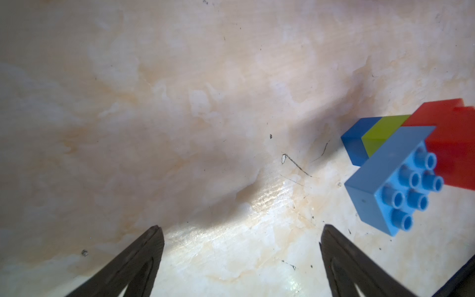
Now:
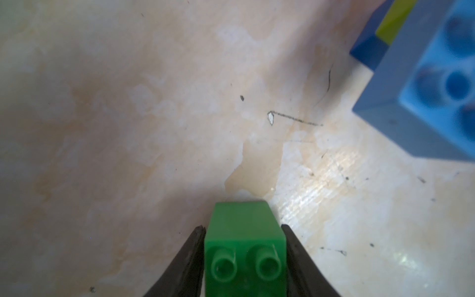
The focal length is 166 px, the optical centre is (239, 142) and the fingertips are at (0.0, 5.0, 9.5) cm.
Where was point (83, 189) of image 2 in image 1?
[114, 156]
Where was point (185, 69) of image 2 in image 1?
[240, 97]
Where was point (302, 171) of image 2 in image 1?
[290, 203]
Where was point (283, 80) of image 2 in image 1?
[300, 136]
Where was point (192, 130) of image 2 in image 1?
[228, 144]
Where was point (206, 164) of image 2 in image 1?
[228, 174]
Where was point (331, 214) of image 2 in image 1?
[295, 239]
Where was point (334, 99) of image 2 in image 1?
[323, 162]
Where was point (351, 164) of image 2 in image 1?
[318, 208]
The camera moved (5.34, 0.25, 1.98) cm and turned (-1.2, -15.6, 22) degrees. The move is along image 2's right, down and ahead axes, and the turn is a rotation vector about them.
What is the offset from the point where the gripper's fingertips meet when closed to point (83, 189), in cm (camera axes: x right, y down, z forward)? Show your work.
In image 1: (114, 156)
Lens distortion: small
Corrected for the turn = (114, 156) rotated by (1.2, 15.6, -22) degrees = (184, 182)
Shift in x = 184 - 83 = 101 px
Pixels from centre = 184 - 239 = -55 px
Depth = (focal length * move right - pixels from centre * move ahead) / shift = (166 * 5.34 - (-55) * 1.98) / 101 = (886.44 - (-108.9)) / 101 = 995.34 / 101 = 9.9 cm
Right of the camera ~ -9.3 cm
Down from the camera ~ 2.6 cm
From the fingertips = (right, down, depth) - fingertips = (-9.3, 2.6, 9.9) - (0.0, 5.0, 9.5) = (-9.3, -2.4, 0.4) cm
Would closing now pinch that exact spot? no
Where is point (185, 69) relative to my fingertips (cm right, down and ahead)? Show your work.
In image 1: (240, 97)
Lens distortion: small
Corrected for the turn = (240, 97) rotated by (1.2, 15.6, -22) degrees = (267, 86)
Shift in x = 267 - 185 = 82 px
Pixels from centre = 267 - 239 = 28 px
Depth = (focal length * move right - pixels from centre * move ahead) / shift = (166 * 5.34 - 28 * 1.98) / 82 = (886.44 - 55.44) / 82 = 831 / 82 = 10.1 cm
Right of the camera ~ -3.3 cm
Down from the camera ~ -4.1 cm
From the fingertips = (right, down, depth) - fingertips = (-3.3, -4.1, 10.1) - (0.0, 5.0, 9.5) = (-3.3, -9.1, 0.6) cm
Would closing now pinch that exact spot? no
